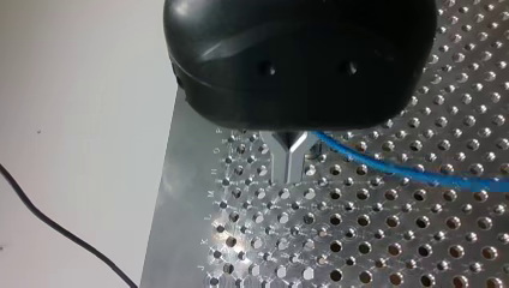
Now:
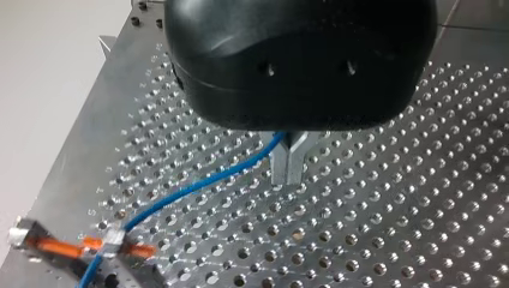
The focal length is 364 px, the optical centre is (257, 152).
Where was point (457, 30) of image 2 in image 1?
out of view
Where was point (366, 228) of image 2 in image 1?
[472, 46]
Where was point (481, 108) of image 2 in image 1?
out of view
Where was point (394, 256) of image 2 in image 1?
[502, 64]
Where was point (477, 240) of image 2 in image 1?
out of view
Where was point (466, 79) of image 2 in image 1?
out of view
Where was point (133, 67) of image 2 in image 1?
out of view
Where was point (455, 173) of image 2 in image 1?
out of view
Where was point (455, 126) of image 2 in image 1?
out of view
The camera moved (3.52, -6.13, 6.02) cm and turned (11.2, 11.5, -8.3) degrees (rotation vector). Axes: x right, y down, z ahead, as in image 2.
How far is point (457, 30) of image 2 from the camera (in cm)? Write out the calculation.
In image 1: out of view, so can't triangulate
Estimated depth ≈ 42.9 cm
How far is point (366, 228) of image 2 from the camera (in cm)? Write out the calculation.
In image 1: (472, 46)
Lens distortion: small
With the camera's turn undone = (472, 46) rotated by (-11.2, -11.5, 8.3) degrees = (385, 149)
Disparity in y = 149 − 228 = -79 px
Pixels from centre = 149 − 152 = -3 px
Depth = (focal length × move down − pixels from centre × move ahead) / disparity = (364 × (-6.13) − (-3) × 6.02) / (-79) = (-2231.32 − (-18.06)) / (-79) = -2213.26 / (-79) = 28.0 cm
